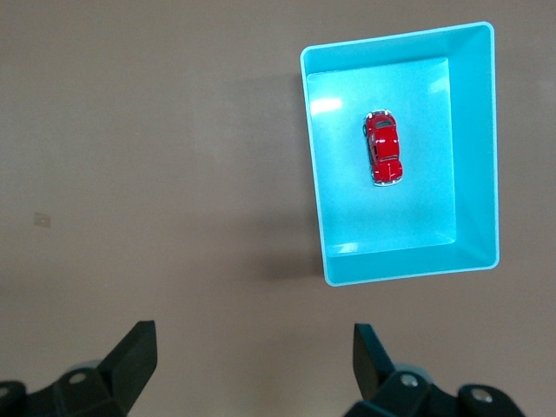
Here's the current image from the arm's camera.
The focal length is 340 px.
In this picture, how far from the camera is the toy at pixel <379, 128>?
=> Around 0.498m.
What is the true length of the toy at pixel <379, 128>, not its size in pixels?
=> Around 0.116m.
